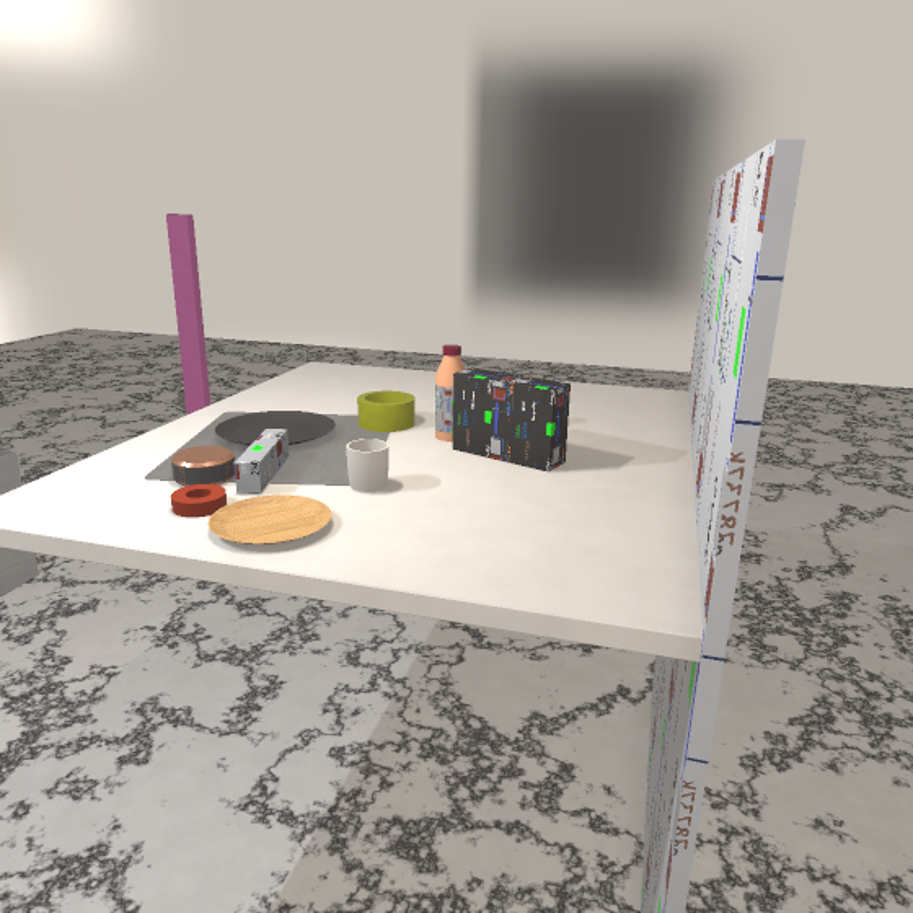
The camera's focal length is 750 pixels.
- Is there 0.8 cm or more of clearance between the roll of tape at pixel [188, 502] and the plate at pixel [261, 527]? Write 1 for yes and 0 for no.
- 1
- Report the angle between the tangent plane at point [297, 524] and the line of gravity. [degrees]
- 90°
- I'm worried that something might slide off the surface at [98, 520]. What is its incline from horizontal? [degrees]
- 0°
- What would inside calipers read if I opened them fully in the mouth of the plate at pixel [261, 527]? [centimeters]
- 14.2 cm
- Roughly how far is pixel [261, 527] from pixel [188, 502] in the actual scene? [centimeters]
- 10.6 cm
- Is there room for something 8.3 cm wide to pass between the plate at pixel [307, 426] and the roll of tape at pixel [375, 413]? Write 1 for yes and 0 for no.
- 0
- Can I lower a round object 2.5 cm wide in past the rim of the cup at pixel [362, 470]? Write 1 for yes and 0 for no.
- 1
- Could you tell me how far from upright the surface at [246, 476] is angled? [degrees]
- 0°
